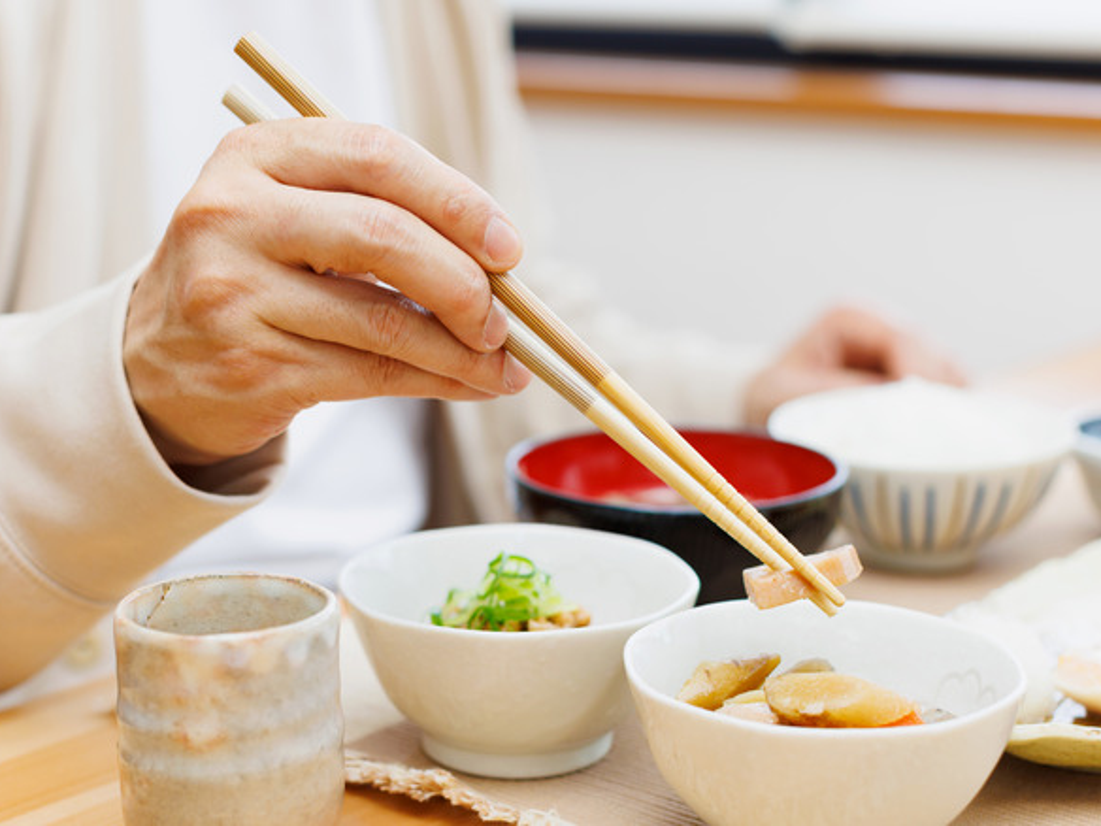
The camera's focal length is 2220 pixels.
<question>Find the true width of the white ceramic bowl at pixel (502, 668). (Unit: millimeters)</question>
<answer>96 millimeters</answer>
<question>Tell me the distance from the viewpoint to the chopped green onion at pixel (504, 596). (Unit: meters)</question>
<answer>0.660 meters</answer>
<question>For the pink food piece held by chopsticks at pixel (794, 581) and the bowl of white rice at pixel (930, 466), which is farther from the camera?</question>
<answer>the bowl of white rice</answer>
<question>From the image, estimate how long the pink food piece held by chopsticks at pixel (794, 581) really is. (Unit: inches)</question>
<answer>1.3 inches</answer>
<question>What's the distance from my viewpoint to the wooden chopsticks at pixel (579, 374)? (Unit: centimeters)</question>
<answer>63.9 centimeters</answer>
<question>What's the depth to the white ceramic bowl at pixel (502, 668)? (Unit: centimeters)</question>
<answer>62.7 centimeters</answer>
